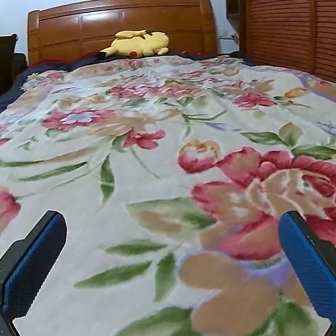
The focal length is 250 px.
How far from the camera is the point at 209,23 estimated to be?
1692 mm

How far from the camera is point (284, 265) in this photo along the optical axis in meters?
0.218

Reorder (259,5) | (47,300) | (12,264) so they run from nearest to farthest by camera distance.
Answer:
(12,264)
(47,300)
(259,5)

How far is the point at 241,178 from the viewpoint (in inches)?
14.50

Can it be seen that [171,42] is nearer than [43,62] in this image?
No

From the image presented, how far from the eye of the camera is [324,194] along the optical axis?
30.7cm

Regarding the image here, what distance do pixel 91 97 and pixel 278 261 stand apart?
809 mm

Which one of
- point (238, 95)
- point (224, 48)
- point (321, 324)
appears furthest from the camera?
point (224, 48)

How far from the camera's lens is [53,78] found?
1.282 metres

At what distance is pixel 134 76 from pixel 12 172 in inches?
35.11

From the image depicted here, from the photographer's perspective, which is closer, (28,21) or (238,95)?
(238,95)

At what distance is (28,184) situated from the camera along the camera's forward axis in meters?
0.374

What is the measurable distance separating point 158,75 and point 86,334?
1.138 metres

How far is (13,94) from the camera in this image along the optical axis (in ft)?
3.421

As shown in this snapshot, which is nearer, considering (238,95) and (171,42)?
(238,95)

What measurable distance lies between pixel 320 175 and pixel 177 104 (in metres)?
0.462

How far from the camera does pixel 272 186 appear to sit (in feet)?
1.121

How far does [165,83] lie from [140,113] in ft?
1.248

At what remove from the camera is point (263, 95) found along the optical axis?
2.486ft

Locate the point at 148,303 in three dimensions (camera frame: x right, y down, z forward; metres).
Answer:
(-0.017, 0.118, 0.199)

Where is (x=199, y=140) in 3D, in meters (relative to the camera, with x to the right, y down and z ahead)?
(0.061, -0.053, 0.497)

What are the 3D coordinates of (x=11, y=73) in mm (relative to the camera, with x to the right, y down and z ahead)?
(-938, -540, 1239)

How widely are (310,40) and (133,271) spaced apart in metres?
1.186
